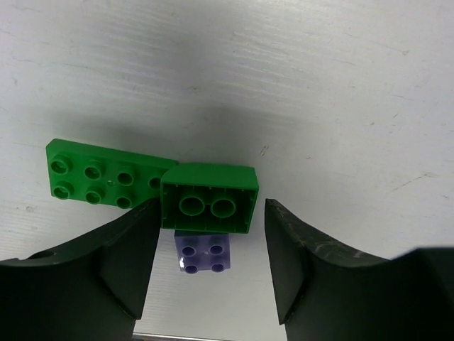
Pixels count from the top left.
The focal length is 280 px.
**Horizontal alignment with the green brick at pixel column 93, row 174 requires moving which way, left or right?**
left

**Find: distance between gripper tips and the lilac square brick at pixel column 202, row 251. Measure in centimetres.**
3.2

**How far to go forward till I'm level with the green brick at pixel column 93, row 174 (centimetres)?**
0.7

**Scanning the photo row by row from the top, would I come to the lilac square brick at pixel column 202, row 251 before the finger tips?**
no

